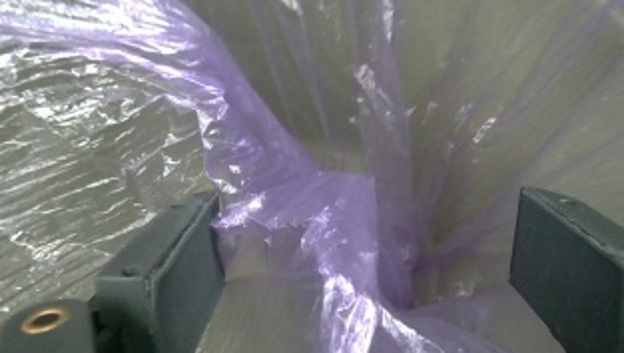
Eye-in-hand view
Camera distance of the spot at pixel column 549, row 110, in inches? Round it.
~6 inches.
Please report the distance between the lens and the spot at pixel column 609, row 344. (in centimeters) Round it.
~7 centimeters.
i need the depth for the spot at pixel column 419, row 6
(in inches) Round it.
~6 inches.
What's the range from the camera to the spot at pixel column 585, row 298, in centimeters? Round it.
~7 centimeters.
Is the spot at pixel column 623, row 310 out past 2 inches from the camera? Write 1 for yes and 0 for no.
1
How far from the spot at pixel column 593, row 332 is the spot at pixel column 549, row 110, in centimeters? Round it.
~9 centimeters.
